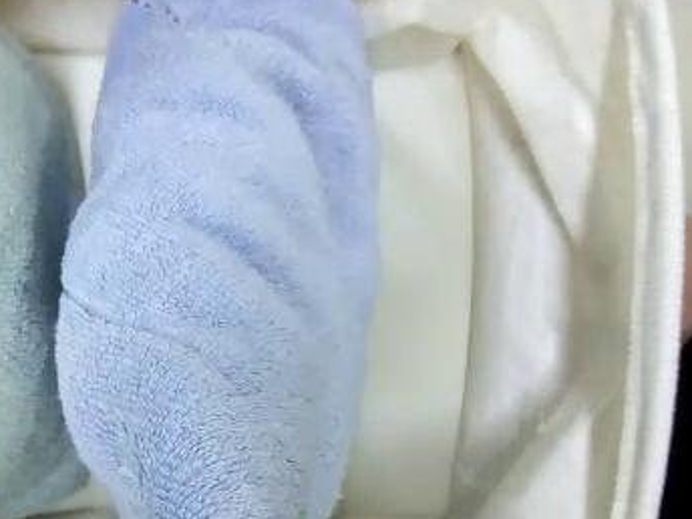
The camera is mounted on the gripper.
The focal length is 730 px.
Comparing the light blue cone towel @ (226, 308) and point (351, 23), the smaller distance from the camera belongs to the light blue cone towel @ (226, 308).
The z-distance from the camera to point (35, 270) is 19.4 centimeters.
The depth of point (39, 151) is 20.0 centimeters.
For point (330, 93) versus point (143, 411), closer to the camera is point (143, 411).
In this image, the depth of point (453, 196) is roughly 29.0 centimeters.
